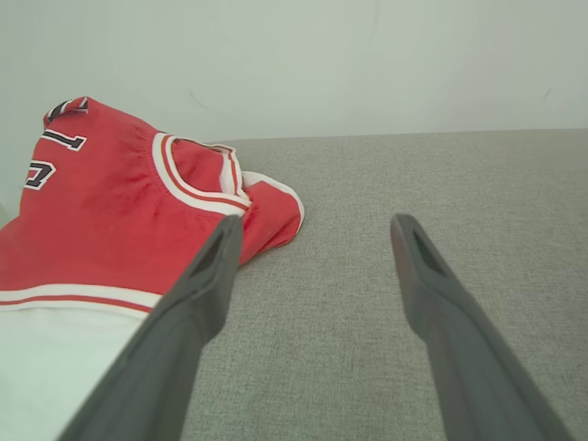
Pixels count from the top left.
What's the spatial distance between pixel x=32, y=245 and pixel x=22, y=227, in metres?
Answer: Approximately 0.018 metres.
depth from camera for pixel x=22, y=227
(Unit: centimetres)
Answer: Approximately 28.0 centimetres.
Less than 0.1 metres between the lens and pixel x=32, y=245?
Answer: No.
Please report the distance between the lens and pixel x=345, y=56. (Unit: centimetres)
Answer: Approximately 58.0 centimetres.
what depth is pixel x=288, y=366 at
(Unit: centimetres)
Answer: Approximately 21.7 centimetres.
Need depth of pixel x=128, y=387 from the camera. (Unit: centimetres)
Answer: Approximately 6.2 centimetres.
